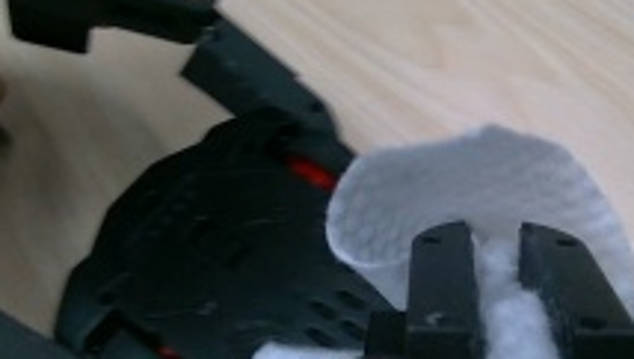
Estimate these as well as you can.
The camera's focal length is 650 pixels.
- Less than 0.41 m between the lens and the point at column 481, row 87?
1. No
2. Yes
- 2
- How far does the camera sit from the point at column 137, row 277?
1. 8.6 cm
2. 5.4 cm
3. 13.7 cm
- 3
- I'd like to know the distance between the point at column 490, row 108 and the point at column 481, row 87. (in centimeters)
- 1.0 cm
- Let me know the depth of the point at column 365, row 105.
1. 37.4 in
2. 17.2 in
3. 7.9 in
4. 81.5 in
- 3
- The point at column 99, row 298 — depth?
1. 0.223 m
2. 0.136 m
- 2
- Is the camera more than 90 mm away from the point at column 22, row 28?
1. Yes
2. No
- 1
